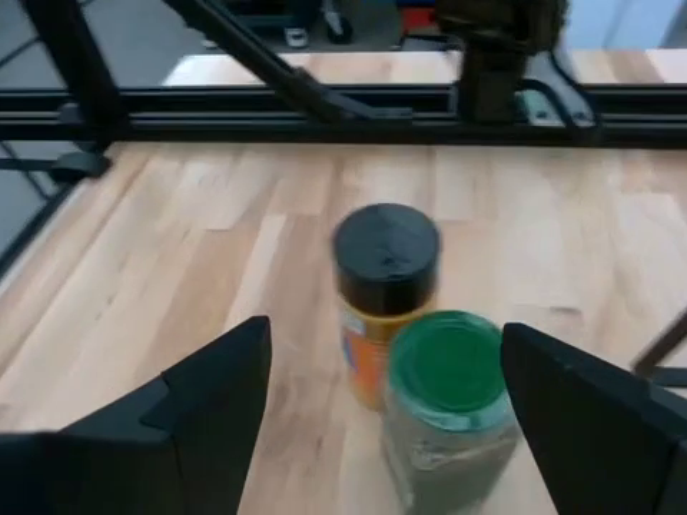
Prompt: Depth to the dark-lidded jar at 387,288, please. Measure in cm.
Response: 17.6 cm

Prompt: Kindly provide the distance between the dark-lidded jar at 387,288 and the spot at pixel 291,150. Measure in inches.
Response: 11.1 in

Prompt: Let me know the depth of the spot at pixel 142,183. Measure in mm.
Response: 413 mm

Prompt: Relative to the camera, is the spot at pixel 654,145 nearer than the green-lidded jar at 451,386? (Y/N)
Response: N

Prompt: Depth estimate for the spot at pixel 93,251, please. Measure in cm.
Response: 35.9 cm

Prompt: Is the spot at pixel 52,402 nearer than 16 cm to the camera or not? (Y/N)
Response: N

